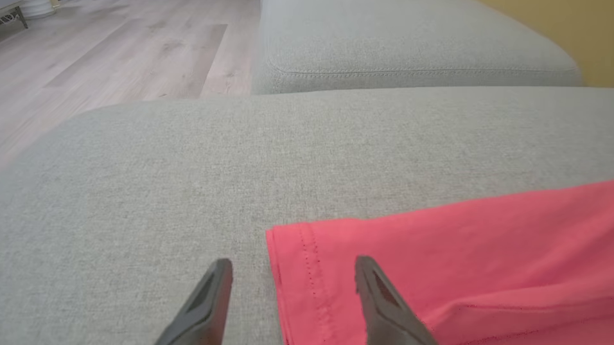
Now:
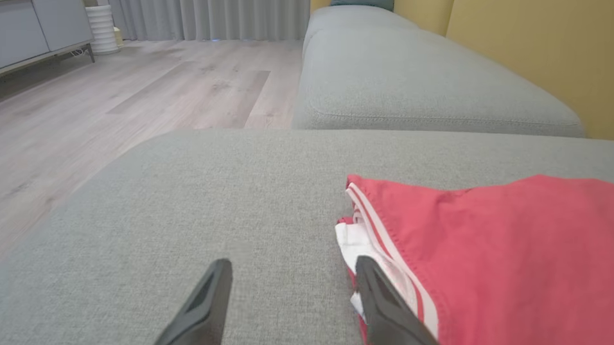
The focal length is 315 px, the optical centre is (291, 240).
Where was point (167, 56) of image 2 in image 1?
[110, 14]
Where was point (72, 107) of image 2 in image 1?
[4, 83]
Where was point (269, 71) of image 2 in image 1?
[226, 24]
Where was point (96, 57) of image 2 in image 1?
[29, 22]
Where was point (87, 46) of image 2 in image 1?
[16, 10]
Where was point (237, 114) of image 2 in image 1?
[193, 76]
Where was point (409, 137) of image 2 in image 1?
[393, 98]
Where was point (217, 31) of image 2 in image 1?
out of view
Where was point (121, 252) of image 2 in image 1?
out of view
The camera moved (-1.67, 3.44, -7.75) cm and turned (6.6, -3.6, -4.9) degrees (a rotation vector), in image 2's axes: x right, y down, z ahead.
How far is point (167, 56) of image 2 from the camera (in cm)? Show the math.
Match in image 1: (110, 14)
Lens distortion: too large to triangulate
Estimated depth ≈ 263.5 cm
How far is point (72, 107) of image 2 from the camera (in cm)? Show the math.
Match in image 1: (4, 83)
Lens distortion: too large to triangulate
Estimated depth ≈ 163.9 cm
